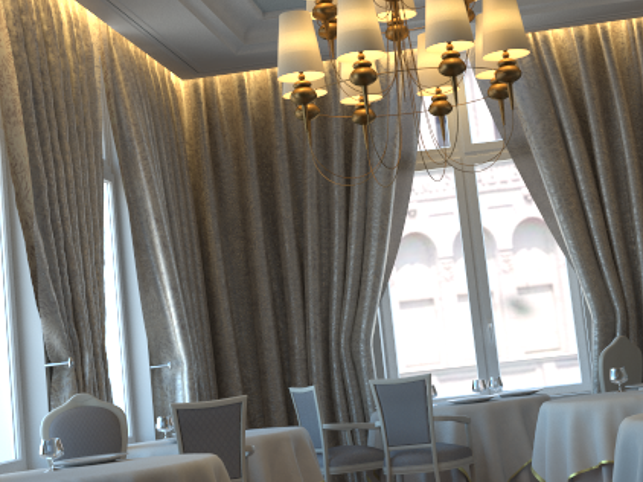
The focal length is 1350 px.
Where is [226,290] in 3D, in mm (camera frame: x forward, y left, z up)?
(12492, 872, -450)

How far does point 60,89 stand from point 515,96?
4591 millimetres

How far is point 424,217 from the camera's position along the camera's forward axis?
1921 cm

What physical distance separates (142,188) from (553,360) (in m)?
9.25

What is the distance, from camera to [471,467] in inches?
401

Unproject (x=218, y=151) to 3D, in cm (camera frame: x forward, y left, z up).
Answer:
(1283, 97, 85)

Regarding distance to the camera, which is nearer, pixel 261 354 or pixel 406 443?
pixel 406 443

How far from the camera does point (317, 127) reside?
12.7 meters

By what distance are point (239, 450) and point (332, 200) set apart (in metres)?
4.36

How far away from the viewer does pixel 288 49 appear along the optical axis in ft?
23.6

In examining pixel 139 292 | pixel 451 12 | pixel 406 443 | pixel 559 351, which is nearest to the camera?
pixel 451 12

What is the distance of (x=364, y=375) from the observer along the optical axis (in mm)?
12099

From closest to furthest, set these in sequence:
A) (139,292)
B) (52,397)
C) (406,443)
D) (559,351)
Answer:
(52,397)
(406,443)
(139,292)
(559,351)

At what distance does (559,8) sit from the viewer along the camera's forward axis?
38.0 ft

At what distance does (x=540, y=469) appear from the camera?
363 inches

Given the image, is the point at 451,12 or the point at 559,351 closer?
the point at 451,12

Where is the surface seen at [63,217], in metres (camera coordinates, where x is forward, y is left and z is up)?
(9.17, 1.74, 0.16)

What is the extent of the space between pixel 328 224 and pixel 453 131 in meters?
1.50

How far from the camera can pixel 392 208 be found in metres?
12.3

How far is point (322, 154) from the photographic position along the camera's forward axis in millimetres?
12654

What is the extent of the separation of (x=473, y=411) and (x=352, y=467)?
1.04 m

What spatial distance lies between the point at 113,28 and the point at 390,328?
3942mm

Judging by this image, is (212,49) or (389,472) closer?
(389,472)
